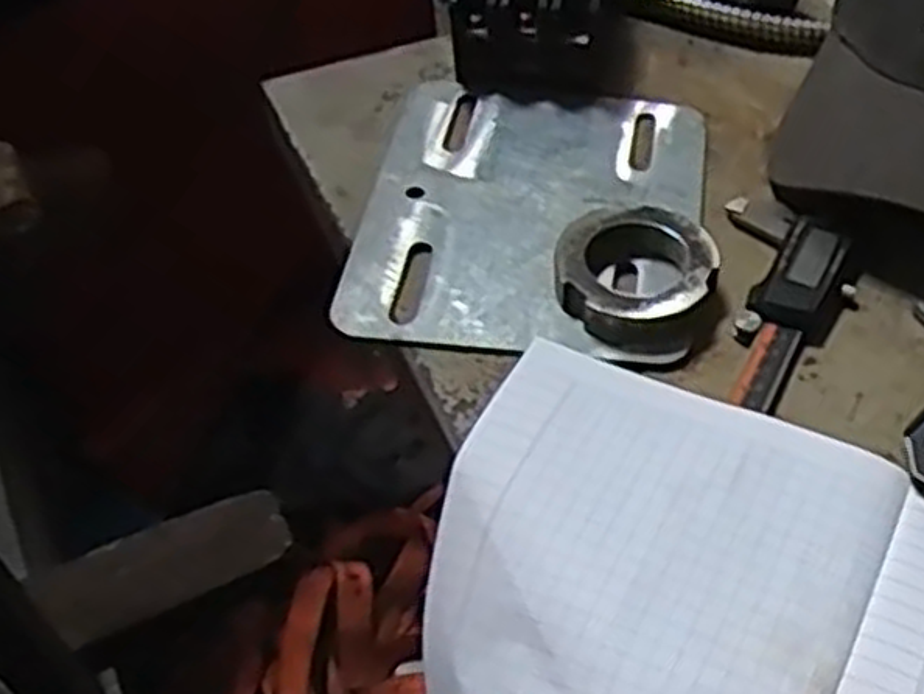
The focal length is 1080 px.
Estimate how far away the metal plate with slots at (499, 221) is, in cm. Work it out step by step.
Opposite edges: (344, 262), (718, 259)
Real size ≈ 17.0 cm
Size in pixels = √((718 − 344)² + (262 − 259)²) = 374 px
Distance from the camera = focal length × real size ÷ size in pixels = 1080 × 17.0 ÷ 374 = 49.1 cm
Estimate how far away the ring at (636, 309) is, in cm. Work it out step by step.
Opposite edges: (553, 266), (720, 266)
Real size ≈ 6.9 cm
Size in pixels = 720 − 553 = 167 px
Distance from the camera = focal length × real size ÷ size in pixels = 1080 × 6.9 ÷ 167 = 44.6 cm
